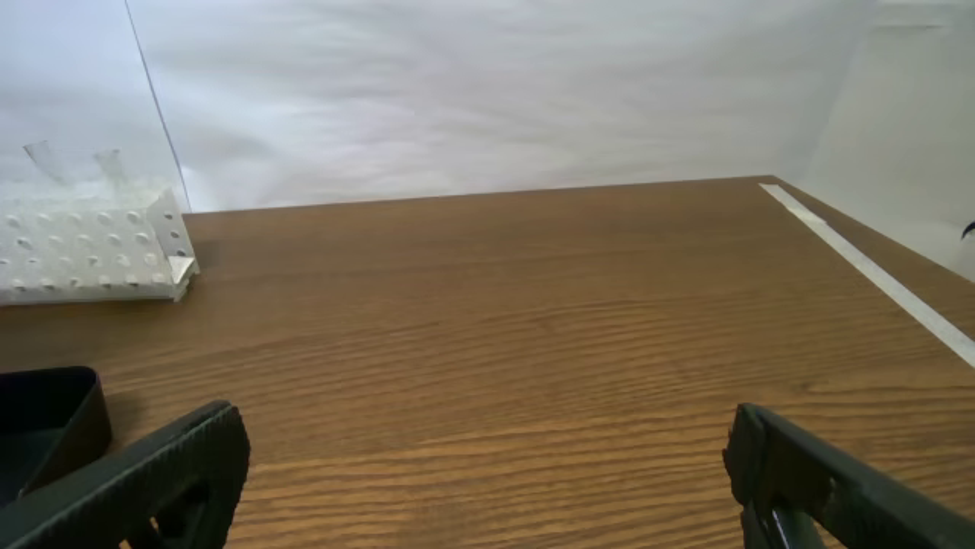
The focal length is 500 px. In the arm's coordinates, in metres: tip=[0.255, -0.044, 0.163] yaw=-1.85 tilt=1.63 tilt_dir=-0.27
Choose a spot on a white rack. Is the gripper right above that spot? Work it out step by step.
White rack: pixel (92, 252)
Going straight down, the gripper lands: below the image
Error right in the image ≈ -0.342 m
Error up in the image ≈ 0.266 m
Image right, in the arm's axes = (cos(yaw), sin(yaw)) = (cos(-1.85), sin(-1.85)) = (-0.276, -0.961)
Image up, in the arm's axes = (-sin(yaw), cos(yaw)) = (0.961, -0.276)
Move = error right × image right + error up × image up = -0.342 × (-0.276, -0.961) + 0.266 × (0.961, -0.276) = (0.350, 0.255) m
New position = tip + move = (0.255, -0.044) + (0.350, 0.255) = (0.605, 0.211) m
Length of the move = √(0.350² + 0.255²) = 0.433 m
Lined up (within 0.02 m)? 0.433 ≥ 0.02, so no
